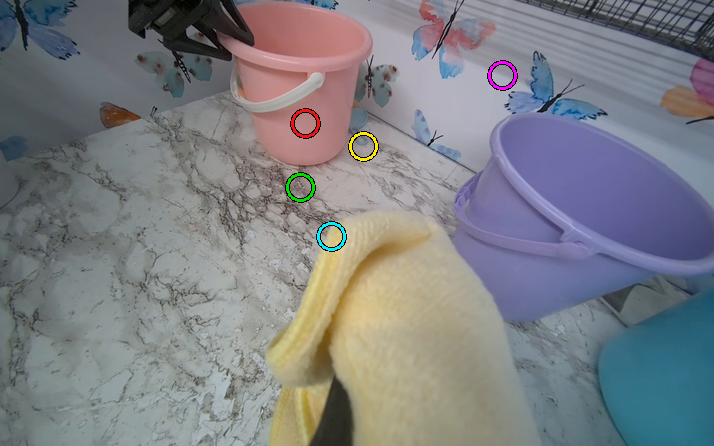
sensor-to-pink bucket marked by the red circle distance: 14.7 inches
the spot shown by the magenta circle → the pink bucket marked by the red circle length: 13.9 inches
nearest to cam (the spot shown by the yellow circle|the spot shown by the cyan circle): the spot shown by the cyan circle
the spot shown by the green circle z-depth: 16.8 inches
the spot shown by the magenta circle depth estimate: 17.3 inches
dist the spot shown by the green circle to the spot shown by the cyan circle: 14.4 inches
